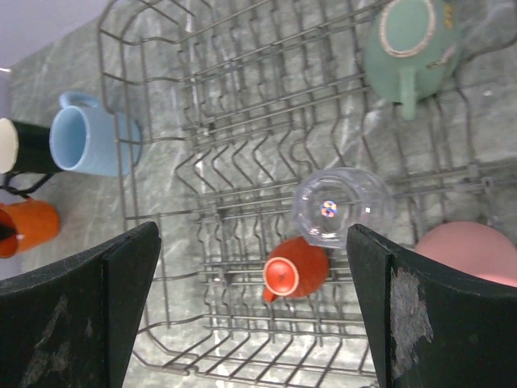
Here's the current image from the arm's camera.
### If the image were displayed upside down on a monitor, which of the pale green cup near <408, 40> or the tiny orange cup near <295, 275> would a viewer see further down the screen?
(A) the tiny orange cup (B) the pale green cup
(B) the pale green cup

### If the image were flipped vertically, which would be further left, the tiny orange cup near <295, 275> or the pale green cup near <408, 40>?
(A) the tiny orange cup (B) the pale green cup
(A) the tiny orange cup

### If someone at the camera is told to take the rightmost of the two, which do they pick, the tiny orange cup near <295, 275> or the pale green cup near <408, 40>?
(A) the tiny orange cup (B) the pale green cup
(B) the pale green cup

